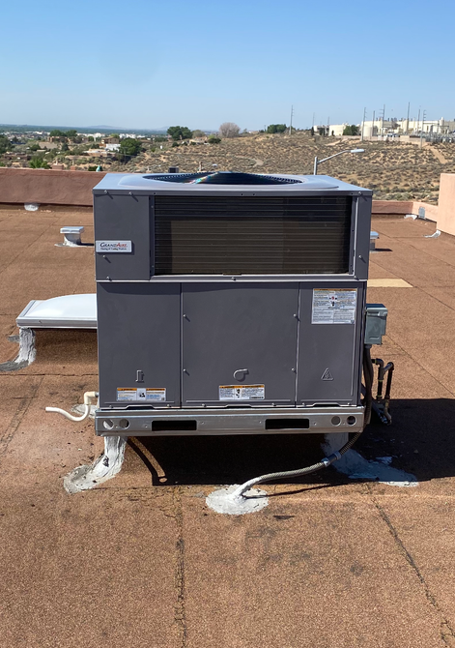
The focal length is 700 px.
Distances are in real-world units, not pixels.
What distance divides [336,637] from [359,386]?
207 centimetres

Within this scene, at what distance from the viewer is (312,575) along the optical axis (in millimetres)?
4543

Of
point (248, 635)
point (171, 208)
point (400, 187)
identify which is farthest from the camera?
point (400, 187)

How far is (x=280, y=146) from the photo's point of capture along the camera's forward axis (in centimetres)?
7219

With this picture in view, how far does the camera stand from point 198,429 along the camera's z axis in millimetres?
5387

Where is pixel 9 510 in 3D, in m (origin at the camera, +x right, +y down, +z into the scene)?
(-1.65, 1.40, 5.27)

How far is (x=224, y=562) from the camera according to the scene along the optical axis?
15.3 ft

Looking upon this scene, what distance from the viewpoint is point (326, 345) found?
540 cm

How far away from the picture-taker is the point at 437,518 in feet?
17.3

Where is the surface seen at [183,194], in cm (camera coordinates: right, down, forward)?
(-32, -94, 507)

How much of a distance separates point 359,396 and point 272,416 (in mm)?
731

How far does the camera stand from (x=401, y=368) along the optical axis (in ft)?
28.7

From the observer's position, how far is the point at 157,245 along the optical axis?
5.16 meters

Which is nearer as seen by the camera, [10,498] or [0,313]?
[10,498]

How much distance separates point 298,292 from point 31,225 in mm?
17351

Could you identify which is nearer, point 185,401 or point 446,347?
point 185,401

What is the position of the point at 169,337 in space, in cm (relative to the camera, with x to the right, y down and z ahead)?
(-44, 10, 530)

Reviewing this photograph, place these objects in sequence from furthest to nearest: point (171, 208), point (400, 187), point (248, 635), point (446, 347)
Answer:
point (400, 187) → point (446, 347) → point (171, 208) → point (248, 635)

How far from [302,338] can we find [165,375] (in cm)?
109

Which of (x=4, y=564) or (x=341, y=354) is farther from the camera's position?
(x=341, y=354)

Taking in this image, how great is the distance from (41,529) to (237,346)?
195 cm

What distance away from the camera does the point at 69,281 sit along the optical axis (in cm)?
1344

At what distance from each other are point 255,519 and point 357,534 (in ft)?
2.49
